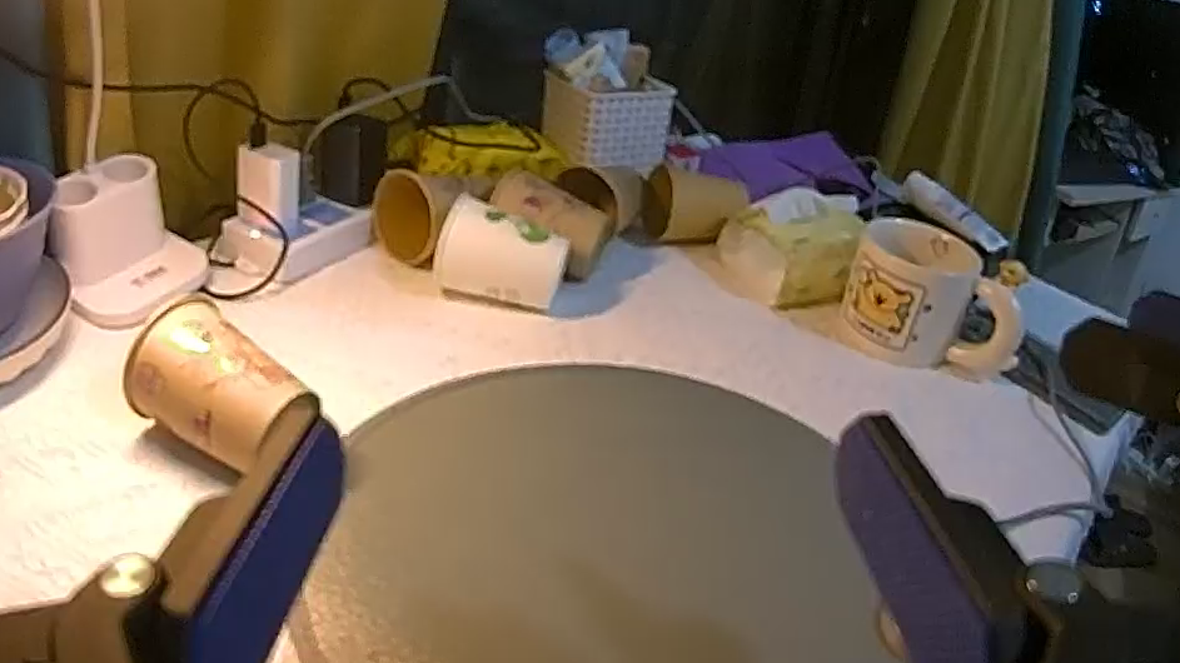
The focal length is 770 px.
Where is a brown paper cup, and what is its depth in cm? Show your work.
Pixel: (522, 193)
Edge pixels: (493, 191), (599, 252)
Apparent size = sqrt((599 - 493)^2 + (252 - 191)^2) = 122 px
True size ≈ 9.1 cm
Distance = focal length * true size / apparent size = 770 * 9.1 / 122 = 57.4 cm
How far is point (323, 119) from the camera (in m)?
0.558
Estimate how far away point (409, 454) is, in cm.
37.4
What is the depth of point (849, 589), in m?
0.319
